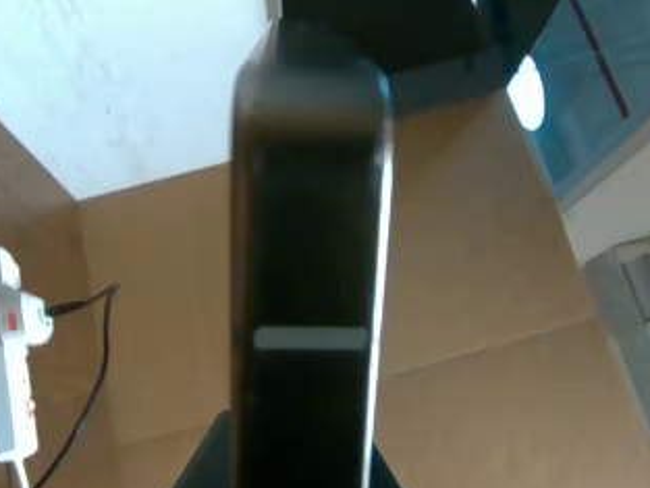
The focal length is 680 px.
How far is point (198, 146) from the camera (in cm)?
108.5
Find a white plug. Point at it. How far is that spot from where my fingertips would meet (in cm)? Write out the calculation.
Where the fingertips would meet: at (285, 445), depth ≈ 9.5 cm
White plug: at (17, 322), depth ≈ 63.8 cm
Ahead = object depth − fingertip depth = 63.8 − 9.5 = 54.3 cm
Right of the fingertips ≈ -25.9 cm
Down from the fingertips ≈ 7.7 cm
Total distance = √(ahead² + right² + down²) = √(54.3² + (-25.9)² + 7.7²) = 60.7 cm
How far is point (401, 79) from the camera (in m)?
1.09
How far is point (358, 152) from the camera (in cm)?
5.5
